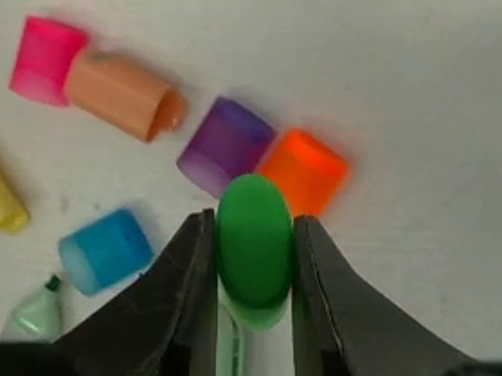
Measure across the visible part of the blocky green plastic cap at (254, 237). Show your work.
Actual size: about 2.9 cm
Opposite edges: (254, 175), (254, 328)
Size in the image = 328 - 175 = 153 px
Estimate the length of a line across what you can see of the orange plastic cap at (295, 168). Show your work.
Actual size: about 2.8 cm
Opposite edges: (269, 149), (333, 197)
Size in the image = sqrt((333 - 269)^2 + (197 - 149)^2) = 80 px
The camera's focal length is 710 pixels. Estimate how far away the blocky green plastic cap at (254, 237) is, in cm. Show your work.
Distance from the camera = focal length * actual size / size in the image = 710 * 2.9 / 153 = 13.5 cm
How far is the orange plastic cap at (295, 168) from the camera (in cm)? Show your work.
Distance from the camera = focal length * actual size / size in the image = 710 * 2.8 / 80 = 24.8 cm
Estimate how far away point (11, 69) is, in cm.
29.3
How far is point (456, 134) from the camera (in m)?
0.24
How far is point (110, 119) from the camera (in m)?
0.26
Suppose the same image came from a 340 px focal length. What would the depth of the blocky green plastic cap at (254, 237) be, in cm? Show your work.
Distance from the camera = focal length * actual size / size in the image = 340 * 2.9 / 153 = 6.4 cm
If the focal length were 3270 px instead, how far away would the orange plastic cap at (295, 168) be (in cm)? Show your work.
Distance from the camera = focal length * actual size / size in the image = 3270 * 2.8 / 80 = 114.5 cm
